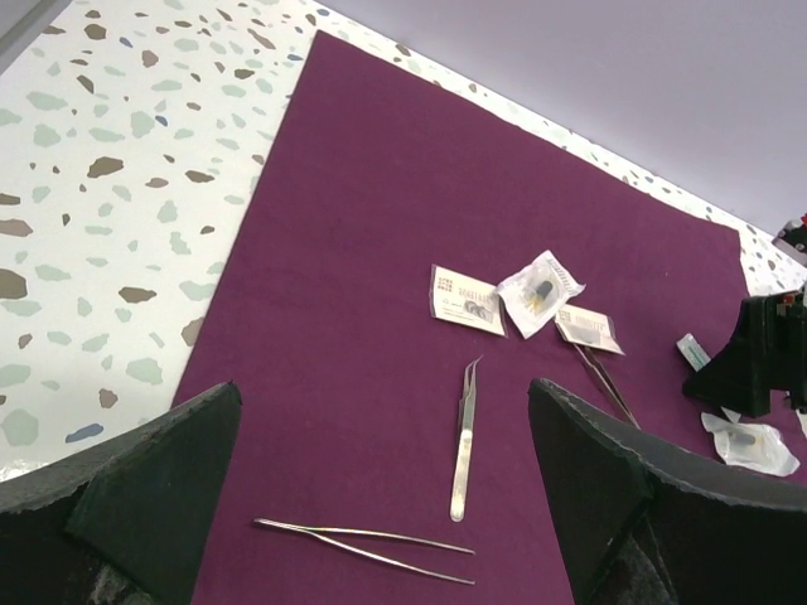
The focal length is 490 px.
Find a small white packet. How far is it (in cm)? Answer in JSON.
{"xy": [752, 446], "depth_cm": 46.8}
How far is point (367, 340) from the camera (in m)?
0.344
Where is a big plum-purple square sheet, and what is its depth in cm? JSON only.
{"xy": [391, 179], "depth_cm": 43.9}
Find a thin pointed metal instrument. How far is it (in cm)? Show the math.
Pixel: (469, 383)
Edges: (456, 521), (472, 362)
Apparent span = √((472 - 456)² + (521 - 362)²) = 160 px
Real span ≈ 11.4 cm
Depth = focal length · real span / apparent span = 490 · 11.4 / 160 = 34.9 cm
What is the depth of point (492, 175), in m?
0.511
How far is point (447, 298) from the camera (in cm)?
39.4
